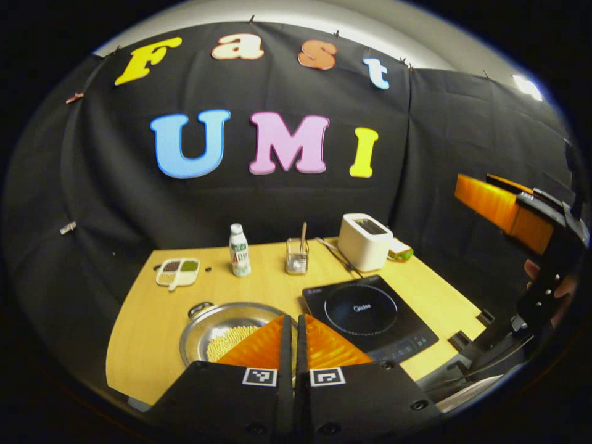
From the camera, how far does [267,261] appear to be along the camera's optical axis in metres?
0.77

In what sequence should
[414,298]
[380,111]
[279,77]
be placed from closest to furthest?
[414,298], [279,77], [380,111]

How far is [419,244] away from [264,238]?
2.926 ft

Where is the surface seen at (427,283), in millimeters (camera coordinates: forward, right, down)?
(581, 486, 257)

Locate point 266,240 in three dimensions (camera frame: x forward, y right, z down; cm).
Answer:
(97.4, -14.6, 10.3)

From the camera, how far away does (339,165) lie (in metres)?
0.91

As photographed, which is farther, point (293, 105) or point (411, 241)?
point (411, 241)

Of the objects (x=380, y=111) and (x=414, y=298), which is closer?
(x=414, y=298)

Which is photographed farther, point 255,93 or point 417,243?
point 417,243

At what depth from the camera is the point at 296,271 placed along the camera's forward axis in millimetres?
682

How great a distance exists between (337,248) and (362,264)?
0.776 feet

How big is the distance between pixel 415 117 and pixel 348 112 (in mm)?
441

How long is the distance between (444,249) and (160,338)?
143.3cm

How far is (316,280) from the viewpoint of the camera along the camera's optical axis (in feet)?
2.17

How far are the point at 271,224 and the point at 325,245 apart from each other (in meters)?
0.28

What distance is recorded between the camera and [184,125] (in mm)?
619

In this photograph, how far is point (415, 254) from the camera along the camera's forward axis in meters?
1.01

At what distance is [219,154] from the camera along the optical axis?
0.73 metres

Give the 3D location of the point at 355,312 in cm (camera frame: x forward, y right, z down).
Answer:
(43.9, 15.3, 26.0)

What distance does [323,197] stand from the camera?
37.90 inches

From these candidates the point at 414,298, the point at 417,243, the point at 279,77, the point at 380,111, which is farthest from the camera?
the point at 417,243

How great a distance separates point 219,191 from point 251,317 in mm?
600

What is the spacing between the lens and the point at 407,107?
2.765 feet
